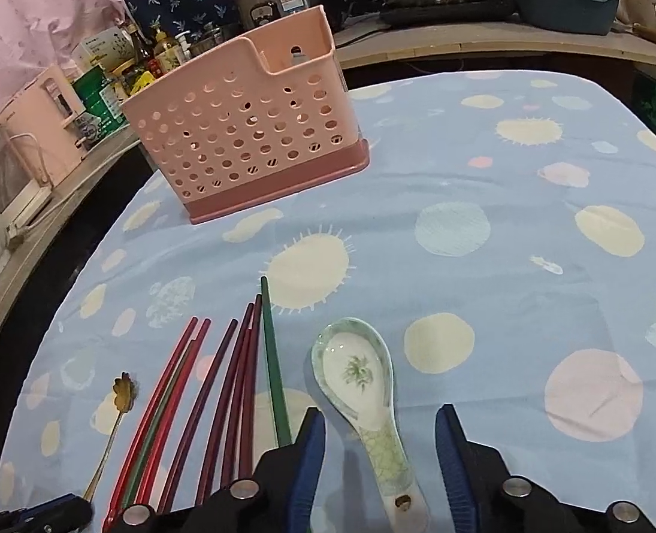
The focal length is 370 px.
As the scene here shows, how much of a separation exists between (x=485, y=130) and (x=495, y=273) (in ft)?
0.599

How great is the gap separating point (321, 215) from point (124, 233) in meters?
0.297

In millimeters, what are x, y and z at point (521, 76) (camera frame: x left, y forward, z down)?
(-240, 399, -266)

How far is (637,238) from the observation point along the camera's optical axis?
17.0cm

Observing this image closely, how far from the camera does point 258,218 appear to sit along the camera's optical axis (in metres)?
0.312

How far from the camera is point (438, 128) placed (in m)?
0.330

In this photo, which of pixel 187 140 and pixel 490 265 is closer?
pixel 490 265

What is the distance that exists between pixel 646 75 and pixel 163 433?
95.4 cm

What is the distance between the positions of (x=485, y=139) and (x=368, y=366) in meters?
0.232

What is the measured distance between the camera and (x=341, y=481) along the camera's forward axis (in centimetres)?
14.2

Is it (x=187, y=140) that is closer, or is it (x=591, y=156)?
(x=591, y=156)

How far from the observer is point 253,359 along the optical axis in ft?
0.674

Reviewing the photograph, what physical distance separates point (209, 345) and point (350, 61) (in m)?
0.496

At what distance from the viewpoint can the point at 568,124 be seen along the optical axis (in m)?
0.281

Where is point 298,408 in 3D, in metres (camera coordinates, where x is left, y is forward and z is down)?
(0.016, 0.175, 0.070)

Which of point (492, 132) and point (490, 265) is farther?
point (492, 132)

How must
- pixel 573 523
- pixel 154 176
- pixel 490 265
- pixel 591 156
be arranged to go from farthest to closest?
pixel 154 176 > pixel 591 156 > pixel 490 265 > pixel 573 523

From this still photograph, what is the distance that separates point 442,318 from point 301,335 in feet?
0.259

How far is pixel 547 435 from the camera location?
4.79 inches

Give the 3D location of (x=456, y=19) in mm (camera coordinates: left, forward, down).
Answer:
(-236, 615, -529)

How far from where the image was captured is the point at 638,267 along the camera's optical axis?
0.157m

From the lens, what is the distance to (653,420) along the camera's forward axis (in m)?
0.103

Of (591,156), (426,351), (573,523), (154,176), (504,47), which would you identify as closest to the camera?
(573,523)
